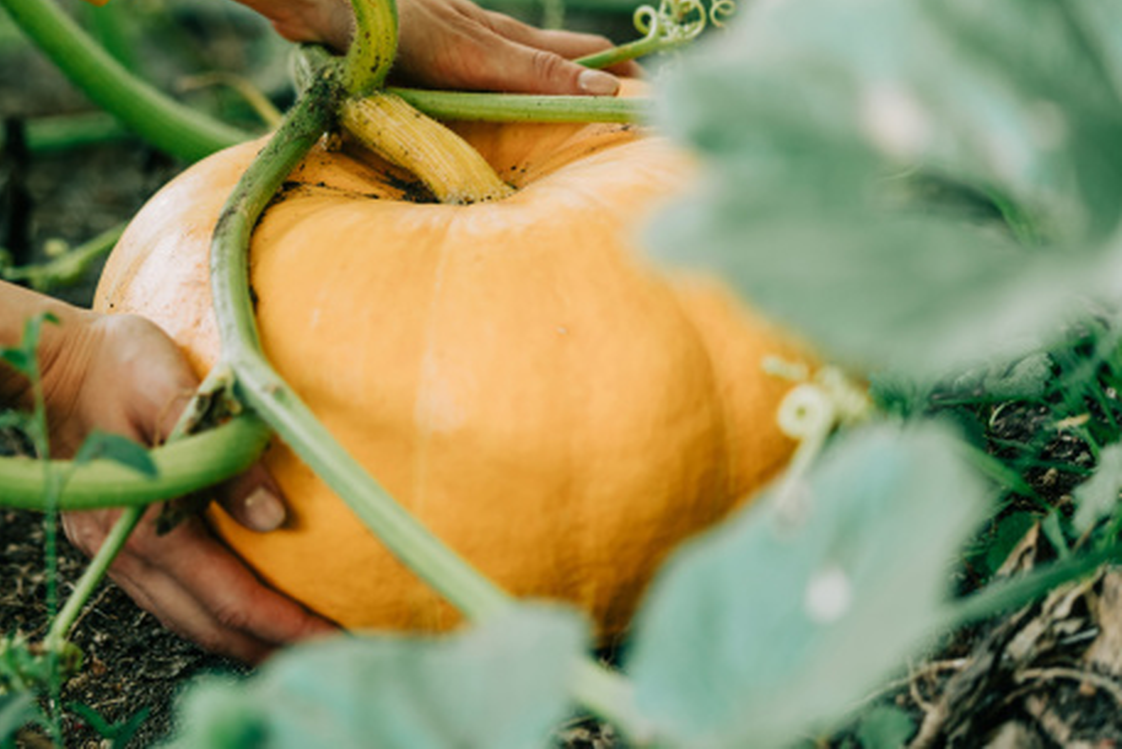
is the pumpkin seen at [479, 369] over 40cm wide no
